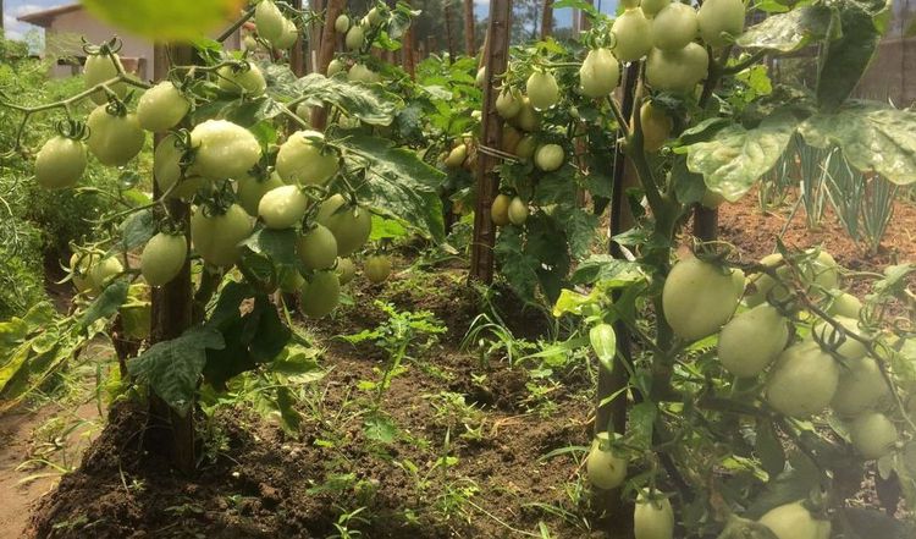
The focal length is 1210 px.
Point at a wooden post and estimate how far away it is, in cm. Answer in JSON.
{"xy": [174, 315], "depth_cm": 118.2}
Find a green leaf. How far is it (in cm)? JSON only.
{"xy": [741, 154], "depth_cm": 94.1}
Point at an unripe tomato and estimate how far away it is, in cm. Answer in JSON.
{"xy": [699, 298], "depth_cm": 102.7}
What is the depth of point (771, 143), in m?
0.94
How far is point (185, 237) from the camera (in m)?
1.10
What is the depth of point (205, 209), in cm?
104.5
